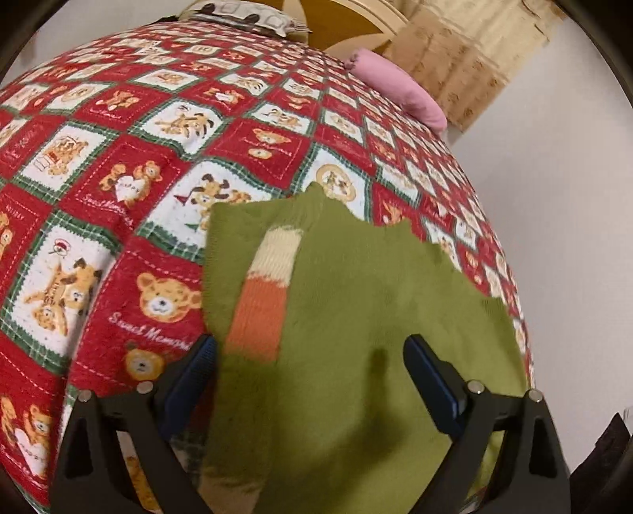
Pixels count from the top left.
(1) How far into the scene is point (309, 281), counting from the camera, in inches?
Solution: Approx. 5in.
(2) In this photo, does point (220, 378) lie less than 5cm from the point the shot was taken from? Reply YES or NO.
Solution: NO.
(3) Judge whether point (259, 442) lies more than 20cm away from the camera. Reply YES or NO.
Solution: NO.
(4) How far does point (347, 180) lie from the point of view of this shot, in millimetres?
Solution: Approx. 264mm.
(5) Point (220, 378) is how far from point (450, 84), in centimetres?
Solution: Approx. 174cm.
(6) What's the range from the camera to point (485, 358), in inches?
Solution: Approx. 9in.
